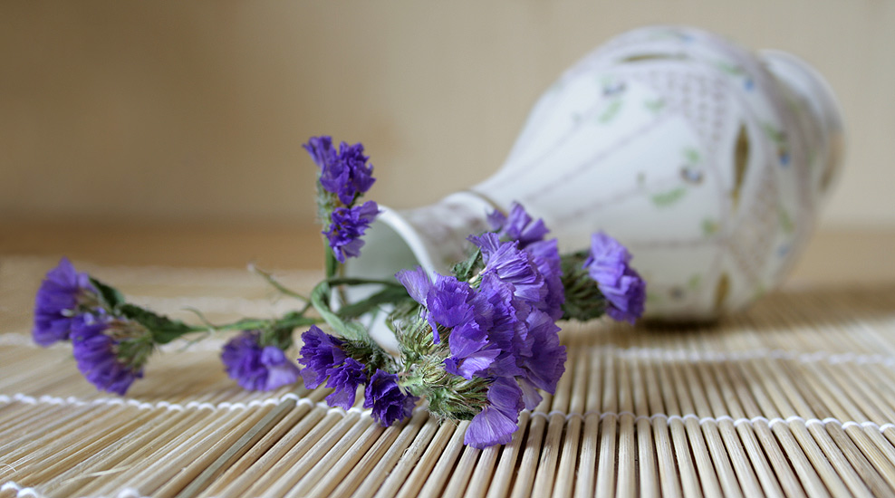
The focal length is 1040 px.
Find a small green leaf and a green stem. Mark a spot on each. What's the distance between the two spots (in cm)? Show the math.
Small green leaf: at (156, 323), depth: about 27.3 cm
Green stem: at (278, 284), depth: about 26.3 cm
Offset across the image: about 3.6 cm
Depth offset = 27.3 - 26.3 = 1.0 cm
Total distance = sqrt(offset across the image^2 + depth offset^2) = sqrt(3.6^2 + 1.0^2) = 3.7 cm
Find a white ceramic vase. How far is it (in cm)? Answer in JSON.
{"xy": [654, 171], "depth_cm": 32.9}
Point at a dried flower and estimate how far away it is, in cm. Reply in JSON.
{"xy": [616, 278], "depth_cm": 25.5}
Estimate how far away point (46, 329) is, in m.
0.277
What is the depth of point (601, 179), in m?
0.331
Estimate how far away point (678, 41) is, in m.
0.355
